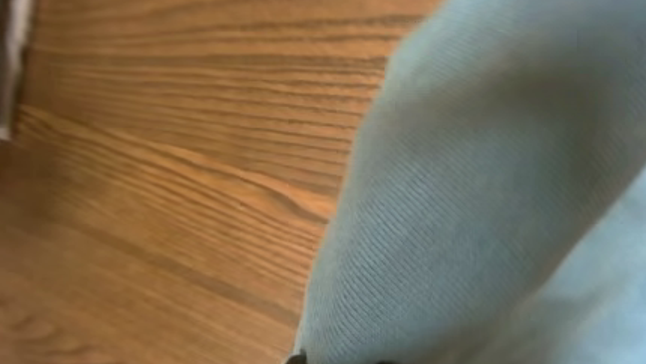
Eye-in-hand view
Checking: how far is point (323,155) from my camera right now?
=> 0.271 metres
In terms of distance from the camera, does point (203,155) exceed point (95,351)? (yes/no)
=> No
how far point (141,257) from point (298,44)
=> 0.179 metres
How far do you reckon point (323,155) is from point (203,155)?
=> 0.081 metres
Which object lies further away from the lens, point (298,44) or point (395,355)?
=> Point (298,44)
